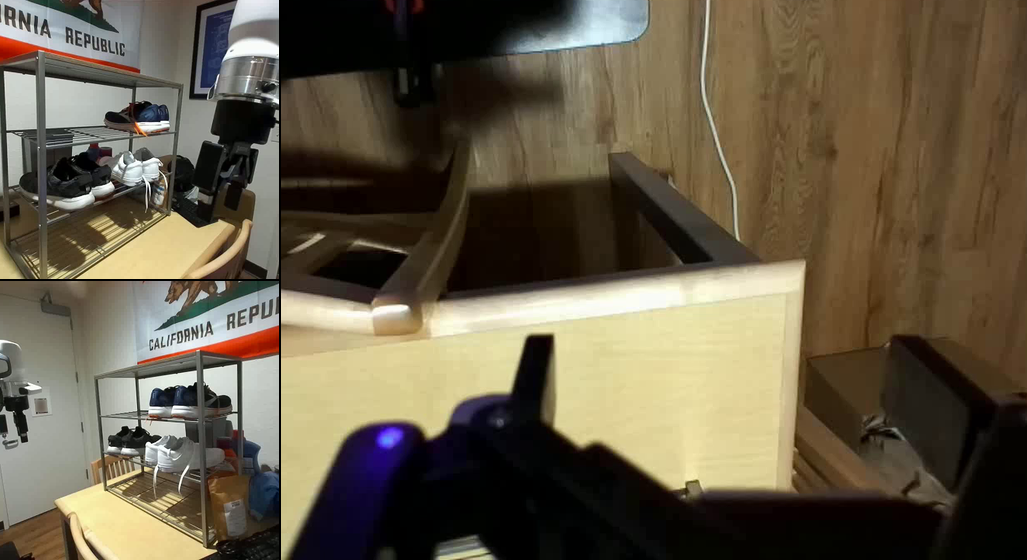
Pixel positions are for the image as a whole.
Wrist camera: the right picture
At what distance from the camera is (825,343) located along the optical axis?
183.7 centimetres

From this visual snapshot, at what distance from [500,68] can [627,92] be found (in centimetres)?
28.7

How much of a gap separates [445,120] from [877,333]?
1.352 m

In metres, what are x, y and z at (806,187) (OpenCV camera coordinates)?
(0.388, -0.239, 1.605)

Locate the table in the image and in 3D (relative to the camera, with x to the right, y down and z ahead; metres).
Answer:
[642, 379], at (-0.013, 0.101, 0.617)

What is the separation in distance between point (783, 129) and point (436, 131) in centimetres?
81.8

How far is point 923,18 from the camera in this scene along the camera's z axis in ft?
4.963

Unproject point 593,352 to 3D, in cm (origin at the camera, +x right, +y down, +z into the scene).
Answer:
(-6.0, 7.2, 59.3)

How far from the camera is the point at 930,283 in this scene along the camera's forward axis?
184.7cm

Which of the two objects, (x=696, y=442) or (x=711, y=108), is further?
(x=711, y=108)

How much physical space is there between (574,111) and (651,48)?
220 mm

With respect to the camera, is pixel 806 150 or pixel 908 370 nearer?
pixel 908 370

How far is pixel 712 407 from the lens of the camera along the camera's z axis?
0.651m

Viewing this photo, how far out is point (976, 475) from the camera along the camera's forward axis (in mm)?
95

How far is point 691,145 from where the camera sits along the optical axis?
58.20 inches

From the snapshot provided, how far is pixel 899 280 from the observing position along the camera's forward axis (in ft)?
5.949

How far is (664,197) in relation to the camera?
1.053 m

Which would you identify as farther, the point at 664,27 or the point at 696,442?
the point at 664,27
